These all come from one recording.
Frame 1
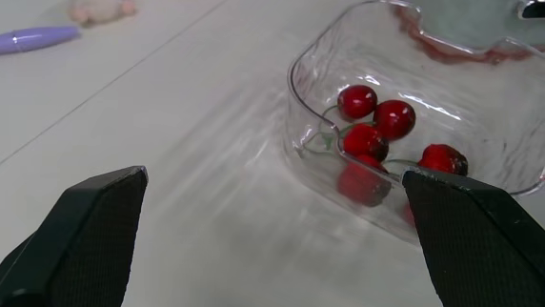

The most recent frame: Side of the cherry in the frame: right.
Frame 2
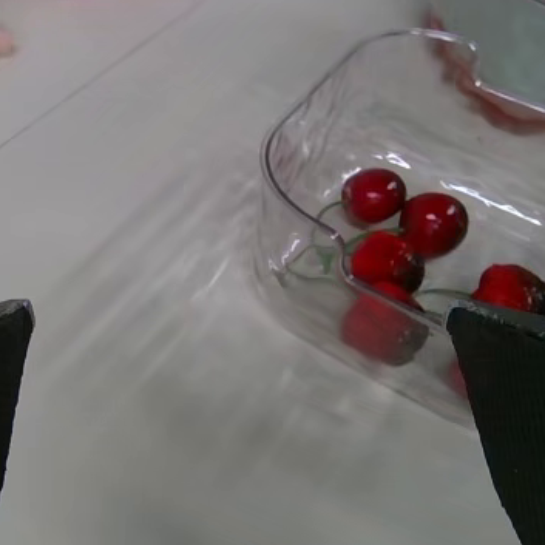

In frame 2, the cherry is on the right.
